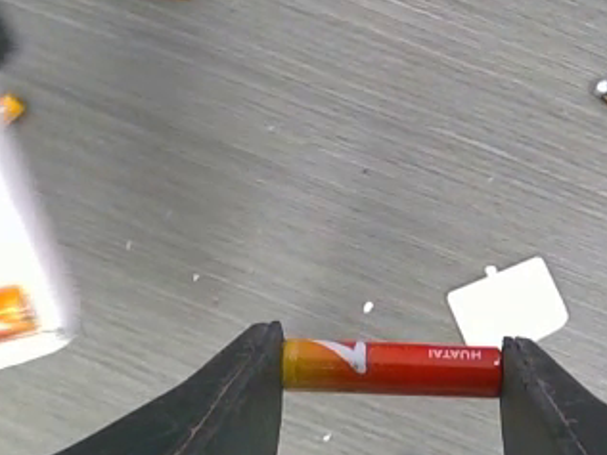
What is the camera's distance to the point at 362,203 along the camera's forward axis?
1.153ft

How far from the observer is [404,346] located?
0.468 ft

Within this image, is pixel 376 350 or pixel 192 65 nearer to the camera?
pixel 376 350

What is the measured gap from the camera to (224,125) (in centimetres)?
36.2

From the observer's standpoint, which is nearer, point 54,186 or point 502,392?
point 502,392

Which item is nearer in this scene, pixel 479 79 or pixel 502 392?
pixel 502 392

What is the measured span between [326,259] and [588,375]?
0.134m

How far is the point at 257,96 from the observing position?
36.2 cm

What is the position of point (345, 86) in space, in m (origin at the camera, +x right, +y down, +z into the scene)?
(0.021, -0.067, 0.359)

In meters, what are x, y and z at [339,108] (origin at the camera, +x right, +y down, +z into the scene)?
(0.018, -0.056, 0.358)

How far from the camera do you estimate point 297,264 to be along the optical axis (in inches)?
13.79

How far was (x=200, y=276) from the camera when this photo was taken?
0.353 meters

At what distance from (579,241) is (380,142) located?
105 millimetres

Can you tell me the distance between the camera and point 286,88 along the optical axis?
0.362 metres

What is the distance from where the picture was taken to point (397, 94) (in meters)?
0.357

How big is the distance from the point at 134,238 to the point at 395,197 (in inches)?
4.79

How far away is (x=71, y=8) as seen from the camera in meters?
0.375

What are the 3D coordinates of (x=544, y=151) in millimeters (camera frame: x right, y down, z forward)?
(115, -36, 347)

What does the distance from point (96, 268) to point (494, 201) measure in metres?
0.187

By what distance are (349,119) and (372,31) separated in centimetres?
4.5

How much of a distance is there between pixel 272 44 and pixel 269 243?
0.095 metres
